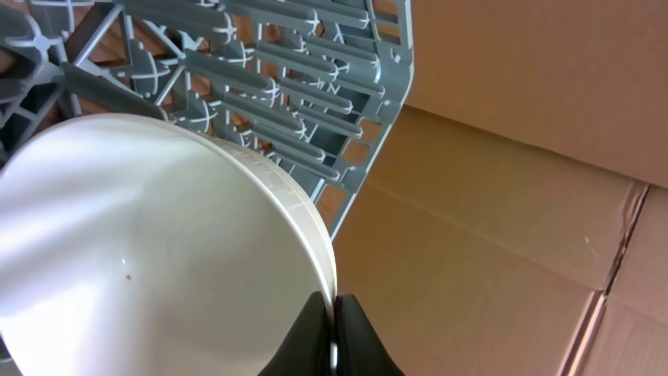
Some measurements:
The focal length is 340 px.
Pixel (x=89, y=21) has a depth from the camera of 7.0in.
In this photo, of pixel (x=26, y=238) and pixel (x=133, y=16), the one closer to the camera is pixel (x=26, y=238).
The distance between the camera and pixel (x=297, y=308) comes out to 5.2in.
Seen from the camera, of pixel (x=165, y=20) and pixel (x=92, y=218) the further one is pixel (x=165, y=20).
